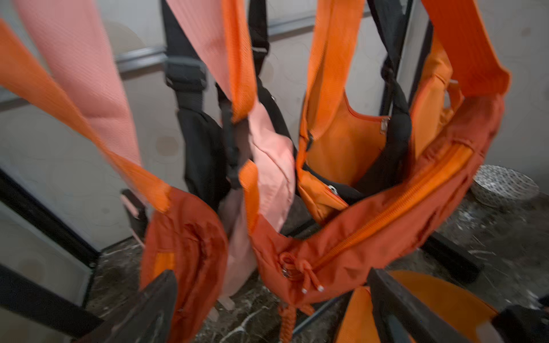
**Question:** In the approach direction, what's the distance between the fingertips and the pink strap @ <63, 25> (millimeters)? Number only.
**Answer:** 85

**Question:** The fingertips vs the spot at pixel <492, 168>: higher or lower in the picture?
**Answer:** lower

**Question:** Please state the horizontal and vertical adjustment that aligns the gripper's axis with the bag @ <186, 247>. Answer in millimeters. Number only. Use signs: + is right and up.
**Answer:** (-87, -63)

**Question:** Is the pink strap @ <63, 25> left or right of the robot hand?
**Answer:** left

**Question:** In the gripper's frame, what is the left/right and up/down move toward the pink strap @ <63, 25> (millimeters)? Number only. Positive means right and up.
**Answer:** (-131, 111)

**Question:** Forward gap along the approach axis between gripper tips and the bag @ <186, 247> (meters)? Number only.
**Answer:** 0.078

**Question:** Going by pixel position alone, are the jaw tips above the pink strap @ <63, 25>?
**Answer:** no

